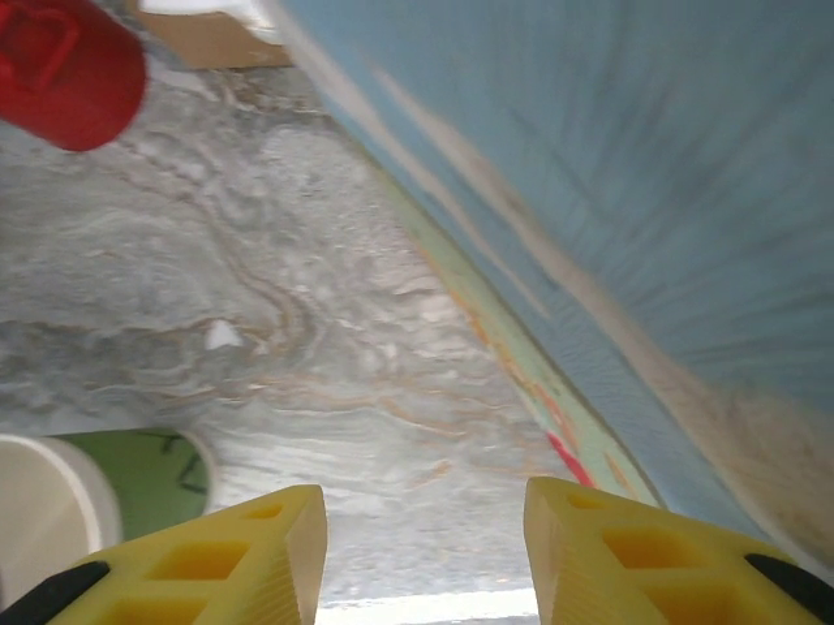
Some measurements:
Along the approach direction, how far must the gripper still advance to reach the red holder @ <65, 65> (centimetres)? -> 23.3
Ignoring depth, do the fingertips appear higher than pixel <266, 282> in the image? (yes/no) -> no
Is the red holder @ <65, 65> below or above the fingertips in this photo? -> above
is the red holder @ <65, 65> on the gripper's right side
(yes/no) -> no
